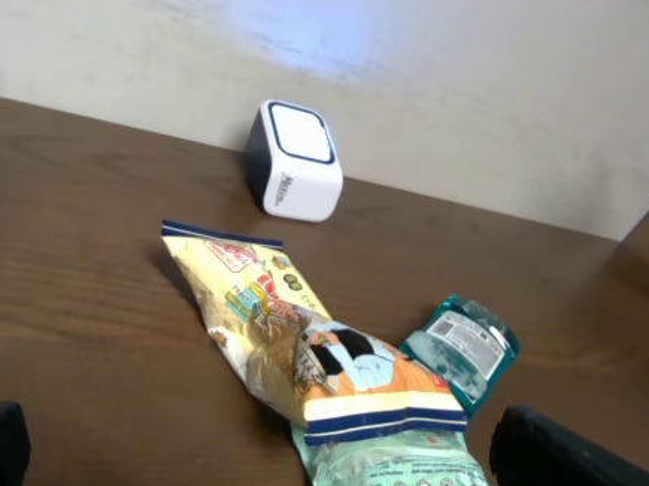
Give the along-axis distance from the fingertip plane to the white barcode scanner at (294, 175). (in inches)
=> Approx. 16.0 in.
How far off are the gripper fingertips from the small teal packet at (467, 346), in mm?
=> Approx. 330 mm.
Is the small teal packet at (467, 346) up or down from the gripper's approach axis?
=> Down.
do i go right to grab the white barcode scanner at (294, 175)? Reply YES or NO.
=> YES.
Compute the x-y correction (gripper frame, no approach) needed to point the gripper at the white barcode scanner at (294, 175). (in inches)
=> 1.5 in right, 2.6 in down.
